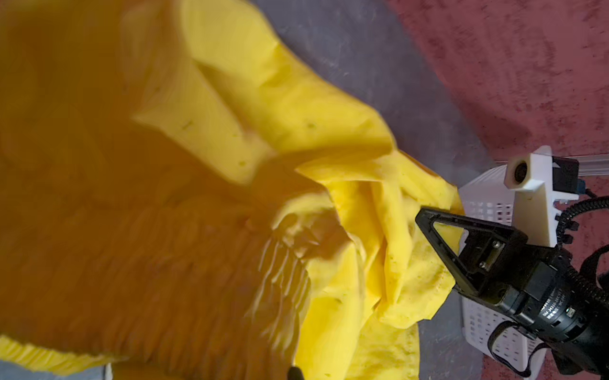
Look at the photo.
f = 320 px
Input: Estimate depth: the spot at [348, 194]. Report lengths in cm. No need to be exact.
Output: Maybe 30 cm.
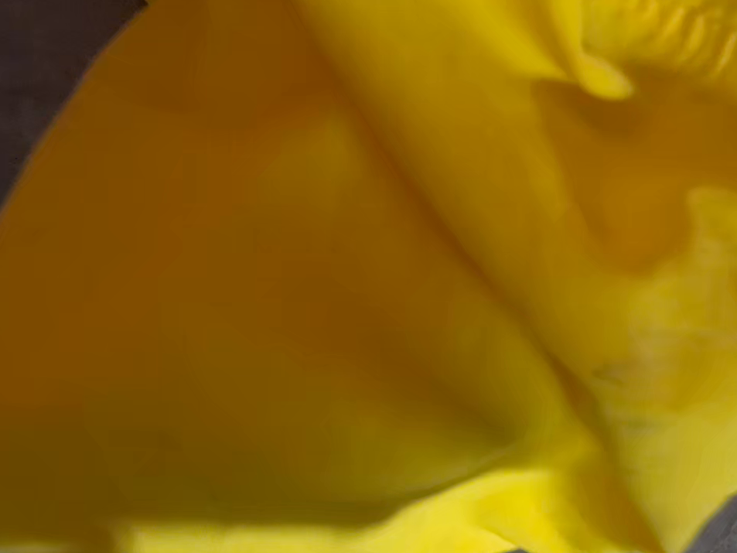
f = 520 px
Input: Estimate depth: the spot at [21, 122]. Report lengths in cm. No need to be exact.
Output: Maybe 15 cm.
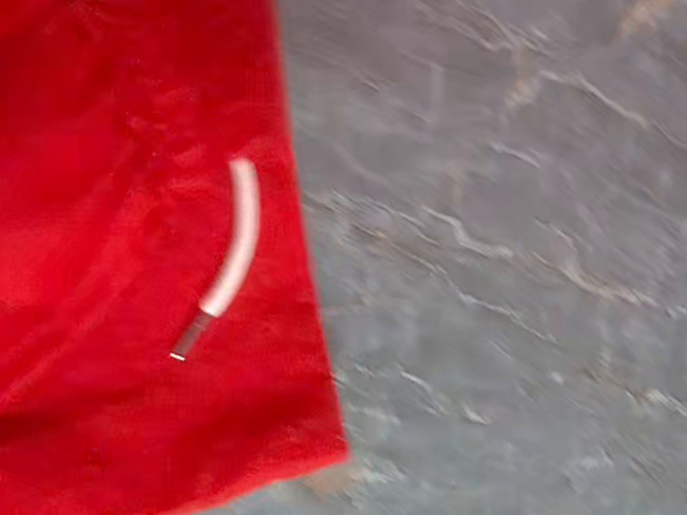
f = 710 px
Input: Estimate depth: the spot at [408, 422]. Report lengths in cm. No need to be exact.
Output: Maybe 27 cm.
